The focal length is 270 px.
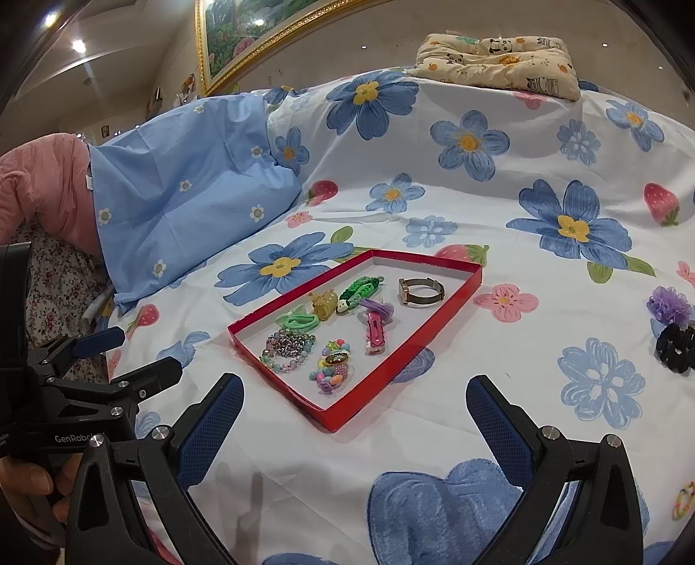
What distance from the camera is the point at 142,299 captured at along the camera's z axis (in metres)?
0.485

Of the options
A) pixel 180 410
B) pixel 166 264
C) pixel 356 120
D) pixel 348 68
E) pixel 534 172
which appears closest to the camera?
pixel 180 410

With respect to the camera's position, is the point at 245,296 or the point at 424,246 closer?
the point at 245,296

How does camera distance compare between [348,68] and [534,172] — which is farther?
[348,68]

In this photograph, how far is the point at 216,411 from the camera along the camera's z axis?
81mm

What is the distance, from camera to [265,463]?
146 mm

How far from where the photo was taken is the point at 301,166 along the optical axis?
30.06 inches

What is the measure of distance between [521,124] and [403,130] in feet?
0.925

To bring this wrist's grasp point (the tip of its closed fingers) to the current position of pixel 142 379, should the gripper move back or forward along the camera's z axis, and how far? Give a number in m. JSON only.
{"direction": "back", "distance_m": 0.020}

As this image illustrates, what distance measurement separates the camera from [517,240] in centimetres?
39.5

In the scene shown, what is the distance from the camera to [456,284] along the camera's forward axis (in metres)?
0.352

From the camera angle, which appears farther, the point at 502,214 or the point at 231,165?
the point at 231,165

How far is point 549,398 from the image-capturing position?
16.5cm

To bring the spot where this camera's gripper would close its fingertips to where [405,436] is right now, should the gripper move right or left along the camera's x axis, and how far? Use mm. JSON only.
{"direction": "right", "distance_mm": 36}

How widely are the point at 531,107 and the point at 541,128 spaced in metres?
0.054

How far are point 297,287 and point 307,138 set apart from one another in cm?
56.6

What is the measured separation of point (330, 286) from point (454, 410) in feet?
0.899

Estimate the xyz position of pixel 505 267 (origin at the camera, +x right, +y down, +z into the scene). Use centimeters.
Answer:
(22.6, -4.5, 34.8)

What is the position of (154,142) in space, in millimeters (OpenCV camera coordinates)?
(-621, -487, 557)

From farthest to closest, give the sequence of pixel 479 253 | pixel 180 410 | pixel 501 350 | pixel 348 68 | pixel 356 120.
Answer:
pixel 348 68, pixel 356 120, pixel 479 253, pixel 501 350, pixel 180 410

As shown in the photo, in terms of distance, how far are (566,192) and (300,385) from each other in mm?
612

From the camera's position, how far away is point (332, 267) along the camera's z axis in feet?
1.507

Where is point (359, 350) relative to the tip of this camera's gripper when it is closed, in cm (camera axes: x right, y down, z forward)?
(0.5, 1.8, 14.6)

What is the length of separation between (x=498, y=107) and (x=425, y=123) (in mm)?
180

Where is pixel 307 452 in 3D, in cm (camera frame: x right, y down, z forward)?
(-3.0, 10.3, 15.7)

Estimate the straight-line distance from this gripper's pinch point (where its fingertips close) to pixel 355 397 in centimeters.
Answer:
7.5

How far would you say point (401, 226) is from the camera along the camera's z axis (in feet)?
1.797
